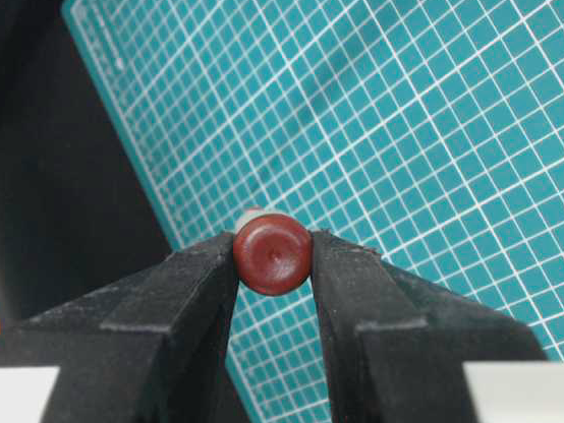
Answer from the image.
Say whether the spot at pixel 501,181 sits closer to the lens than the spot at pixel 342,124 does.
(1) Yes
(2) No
(1) Yes
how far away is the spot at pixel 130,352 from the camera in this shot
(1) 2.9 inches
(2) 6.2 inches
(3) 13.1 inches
(1) 2.9 inches
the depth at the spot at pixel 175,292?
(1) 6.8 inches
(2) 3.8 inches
(2) 3.8 inches
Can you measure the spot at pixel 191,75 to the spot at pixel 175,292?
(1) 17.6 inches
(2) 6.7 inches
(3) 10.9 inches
(3) 10.9 inches
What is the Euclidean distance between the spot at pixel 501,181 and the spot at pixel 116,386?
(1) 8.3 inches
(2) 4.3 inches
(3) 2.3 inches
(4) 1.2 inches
(1) 8.3 inches
